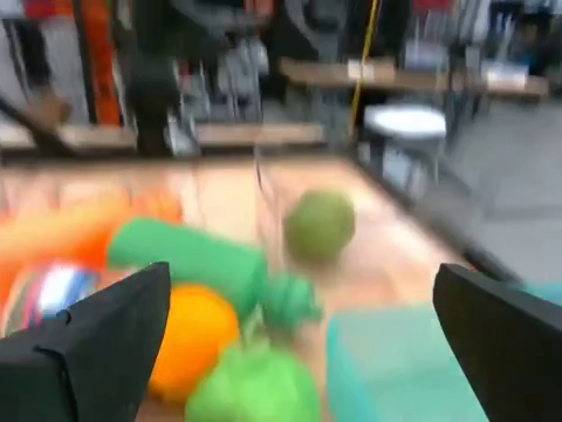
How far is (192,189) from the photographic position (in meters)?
0.566

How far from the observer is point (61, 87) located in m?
2.483

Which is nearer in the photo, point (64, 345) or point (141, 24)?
point (64, 345)

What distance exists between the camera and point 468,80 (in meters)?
2.470

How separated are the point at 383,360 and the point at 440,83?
97.50 inches

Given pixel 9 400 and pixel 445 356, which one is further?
pixel 445 356

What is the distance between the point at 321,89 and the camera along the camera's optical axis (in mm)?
2736

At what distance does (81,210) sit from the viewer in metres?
0.347

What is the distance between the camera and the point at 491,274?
43.3 cm

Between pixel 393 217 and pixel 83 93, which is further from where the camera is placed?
pixel 83 93

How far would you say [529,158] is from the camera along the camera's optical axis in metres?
3.712

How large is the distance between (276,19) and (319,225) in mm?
192

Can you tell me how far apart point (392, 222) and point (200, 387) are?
392mm

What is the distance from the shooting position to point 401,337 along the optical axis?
299mm

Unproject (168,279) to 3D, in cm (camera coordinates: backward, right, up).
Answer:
(-10.2, -3.1, -1.9)

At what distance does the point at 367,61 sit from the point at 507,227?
1399mm

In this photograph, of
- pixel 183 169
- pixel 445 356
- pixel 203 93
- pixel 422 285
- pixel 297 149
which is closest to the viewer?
pixel 445 356

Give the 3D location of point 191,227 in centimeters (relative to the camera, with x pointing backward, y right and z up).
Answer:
(-33.4, -8.0, -1.5)

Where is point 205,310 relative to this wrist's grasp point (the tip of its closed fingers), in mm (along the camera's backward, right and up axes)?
(-148, -58, -48)

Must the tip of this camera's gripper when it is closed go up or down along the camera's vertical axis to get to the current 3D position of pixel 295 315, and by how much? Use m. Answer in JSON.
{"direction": "down", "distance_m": 0.064}

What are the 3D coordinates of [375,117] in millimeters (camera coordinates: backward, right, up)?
(-2026, 494, 490)

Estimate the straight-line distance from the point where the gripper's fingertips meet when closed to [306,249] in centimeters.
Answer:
28.2

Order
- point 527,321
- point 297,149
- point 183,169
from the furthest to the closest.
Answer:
point 297,149
point 183,169
point 527,321

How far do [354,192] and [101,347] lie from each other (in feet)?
1.862

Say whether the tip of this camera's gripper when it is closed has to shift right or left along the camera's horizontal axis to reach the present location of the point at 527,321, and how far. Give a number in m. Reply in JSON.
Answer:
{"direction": "right", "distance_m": 0.041}

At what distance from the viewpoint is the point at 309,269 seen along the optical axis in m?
0.404

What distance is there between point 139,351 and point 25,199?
506 millimetres
